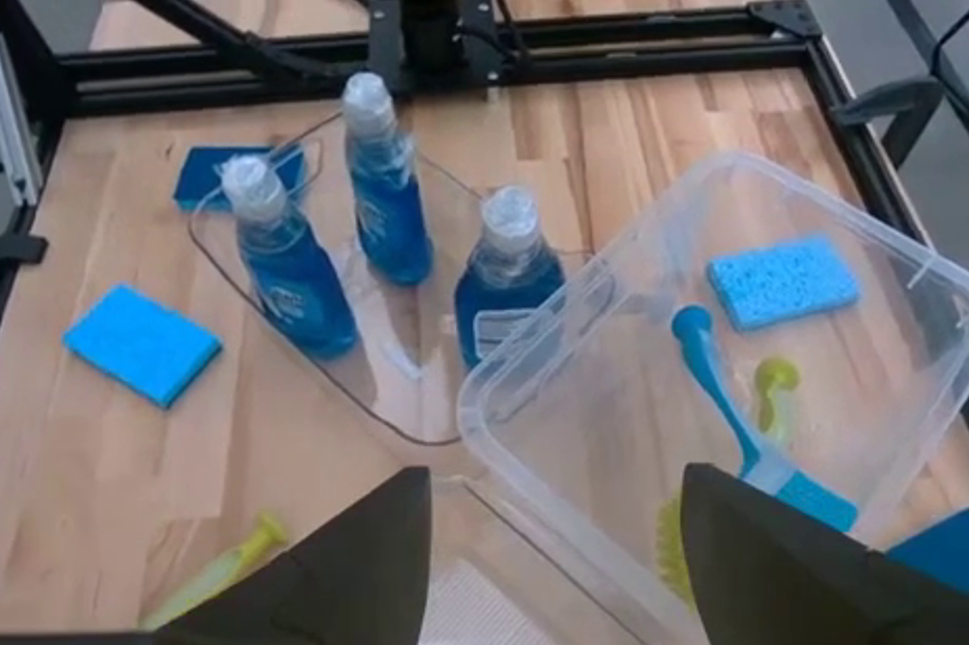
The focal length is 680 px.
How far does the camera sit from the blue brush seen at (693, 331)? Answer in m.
0.469 m
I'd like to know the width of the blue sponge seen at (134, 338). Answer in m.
0.062 m
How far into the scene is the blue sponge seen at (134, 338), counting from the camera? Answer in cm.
51.2 cm
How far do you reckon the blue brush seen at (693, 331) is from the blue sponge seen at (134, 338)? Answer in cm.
41.2 cm
